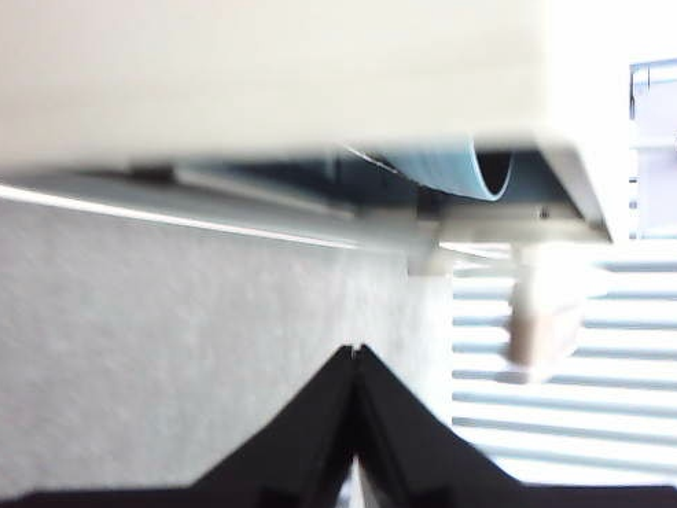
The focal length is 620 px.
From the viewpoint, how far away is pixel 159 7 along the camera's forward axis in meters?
0.125

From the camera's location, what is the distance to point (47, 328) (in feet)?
0.818

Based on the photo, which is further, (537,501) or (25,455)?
(25,455)

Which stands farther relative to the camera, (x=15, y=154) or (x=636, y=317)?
(x=636, y=317)

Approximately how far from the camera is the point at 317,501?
3.33 inches

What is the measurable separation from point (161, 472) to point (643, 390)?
791 mm

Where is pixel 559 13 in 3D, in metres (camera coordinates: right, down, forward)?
(0.034, -0.037, 0.095)

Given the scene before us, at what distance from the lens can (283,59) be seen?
0.370ft

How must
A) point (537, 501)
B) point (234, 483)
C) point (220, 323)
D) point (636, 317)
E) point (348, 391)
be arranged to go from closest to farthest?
1. point (537, 501)
2. point (234, 483)
3. point (348, 391)
4. point (220, 323)
5. point (636, 317)

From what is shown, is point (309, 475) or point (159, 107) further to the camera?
point (159, 107)

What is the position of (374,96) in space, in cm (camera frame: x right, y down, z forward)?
(0.6, -2.7, 10.6)

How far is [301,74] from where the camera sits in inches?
4.38

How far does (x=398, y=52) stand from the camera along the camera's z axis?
4.07 inches

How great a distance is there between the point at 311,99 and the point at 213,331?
25.4 cm

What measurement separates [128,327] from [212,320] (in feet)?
0.205

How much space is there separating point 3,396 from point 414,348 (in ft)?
1.570

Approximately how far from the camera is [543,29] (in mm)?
95

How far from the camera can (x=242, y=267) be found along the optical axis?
0.372m

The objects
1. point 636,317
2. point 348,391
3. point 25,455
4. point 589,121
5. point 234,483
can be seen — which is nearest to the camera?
point 234,483

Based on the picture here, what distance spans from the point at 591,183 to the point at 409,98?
8.8 cm

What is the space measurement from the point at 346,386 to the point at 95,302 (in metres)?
0.193

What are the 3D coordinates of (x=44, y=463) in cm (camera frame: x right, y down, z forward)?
(-11.4, 8.1, 24.8)

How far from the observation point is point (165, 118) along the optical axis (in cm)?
12.5
